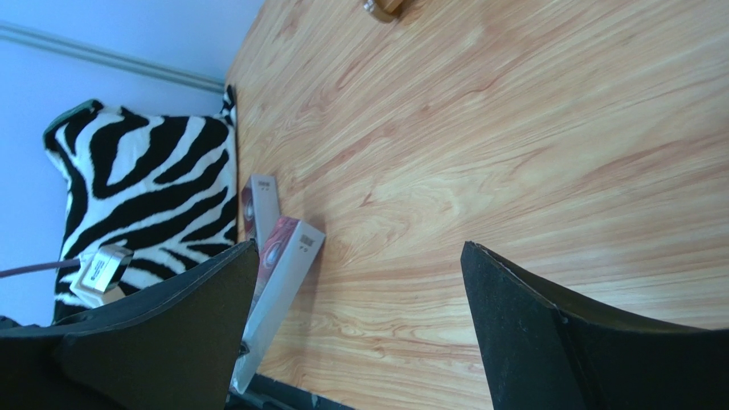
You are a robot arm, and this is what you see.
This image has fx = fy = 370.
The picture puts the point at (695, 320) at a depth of 16 centimeters.
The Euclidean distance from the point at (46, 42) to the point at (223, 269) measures 101 centimeters.
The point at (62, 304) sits 64 centimeters from the camera.
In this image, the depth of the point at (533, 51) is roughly 24 centimeters.
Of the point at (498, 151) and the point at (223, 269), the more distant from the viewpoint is the point at (498, 151).
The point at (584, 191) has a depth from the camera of 20 centimeters.
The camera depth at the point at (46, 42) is 79 centimeters.
